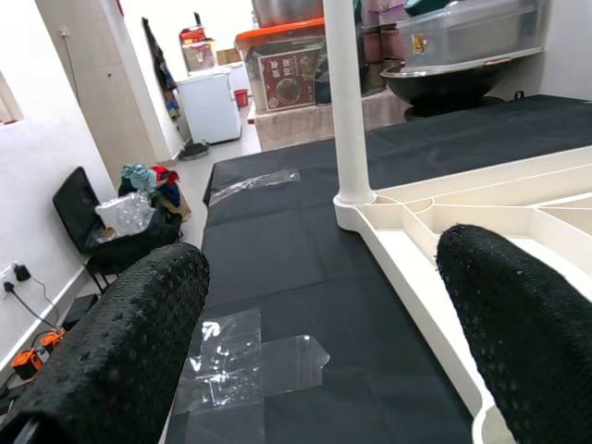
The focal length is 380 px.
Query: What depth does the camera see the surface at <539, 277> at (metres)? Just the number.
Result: 0.069
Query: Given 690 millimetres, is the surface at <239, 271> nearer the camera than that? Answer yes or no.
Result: Yes.
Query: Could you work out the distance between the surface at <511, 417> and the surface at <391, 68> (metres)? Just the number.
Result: 1.190
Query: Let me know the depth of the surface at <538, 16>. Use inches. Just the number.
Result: 35.6
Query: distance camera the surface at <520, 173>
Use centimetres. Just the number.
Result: 46.7
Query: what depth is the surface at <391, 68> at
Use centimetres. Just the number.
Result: 112.7
